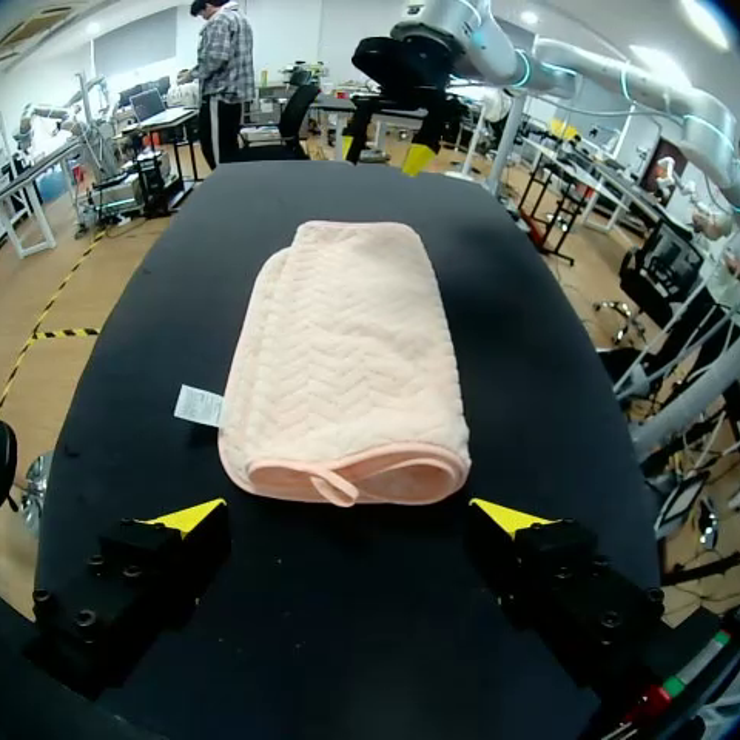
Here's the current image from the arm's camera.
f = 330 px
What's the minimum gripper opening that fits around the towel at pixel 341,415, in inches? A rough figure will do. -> roughly 8 in
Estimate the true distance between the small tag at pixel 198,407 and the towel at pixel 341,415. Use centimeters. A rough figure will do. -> roughly 13 cm
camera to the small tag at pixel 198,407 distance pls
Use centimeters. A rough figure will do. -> roughly 27 cm
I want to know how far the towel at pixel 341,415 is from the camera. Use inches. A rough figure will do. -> roughly 9 in
